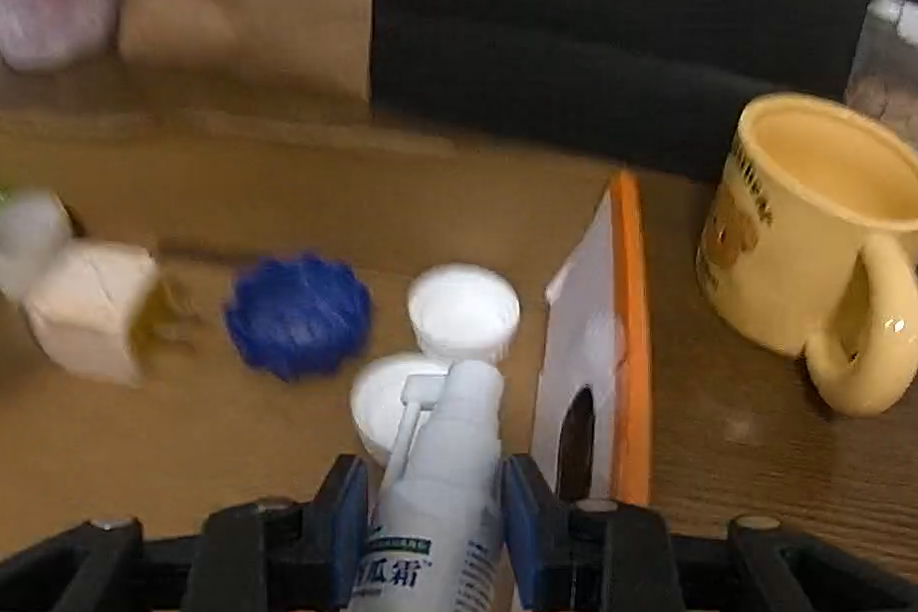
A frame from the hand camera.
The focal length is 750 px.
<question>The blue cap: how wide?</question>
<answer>approximately 5.5 centimeters</answer>
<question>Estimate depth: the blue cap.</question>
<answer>approximately 27.1 centimeters</answer>
